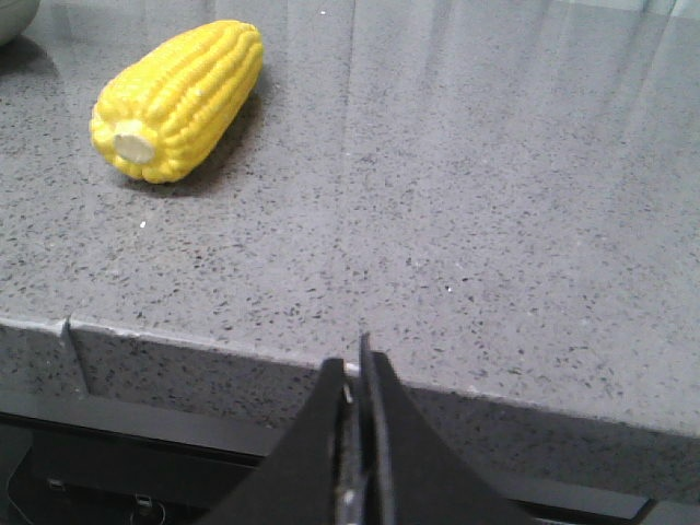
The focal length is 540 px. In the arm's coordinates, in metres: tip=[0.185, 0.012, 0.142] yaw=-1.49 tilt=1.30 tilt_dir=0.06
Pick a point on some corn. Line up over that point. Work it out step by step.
Corn: pixel (161, 115)
Where the gripper would land: (349, 503)
Gap right in the picture ≈ -0.081 m
Gap up in the picture ≈ 0.141 m
Picture right, in the arm's axes = (cos(yaw), sin(yaw)) = (cos(-1.49), sin(-1.49)) = (0.081, -0.997)
Picture up, in the arm's axes = (-sin(yaw), cos(yaw)) = (0.997, 0.081)
Move = gap right × picture right + gap up × picture up = -0.081 × (0.081, -0.997) + 0.141 × (0.997, 0.081) = (0.134, 0.092) m
Target = tip + move = (0.185, 0.012) + (0.134, 0.092) = (0.319, 0.104) m
Length of the move = √(0.134² + 0.092²) = 0.163 m
Lined up before the move (within 0.02 m)? 0.163 ≥ 0.02, so no
